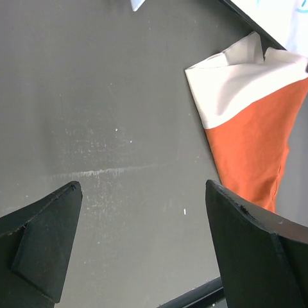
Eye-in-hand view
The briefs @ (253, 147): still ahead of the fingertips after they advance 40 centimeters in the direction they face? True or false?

false

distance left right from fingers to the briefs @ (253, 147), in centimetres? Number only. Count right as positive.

16.0

